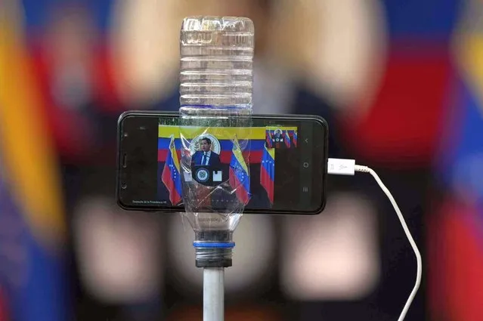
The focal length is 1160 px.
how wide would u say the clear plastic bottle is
Just about 5.4 cm.
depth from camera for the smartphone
88.0 cm.
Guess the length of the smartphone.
around 15.8 cm
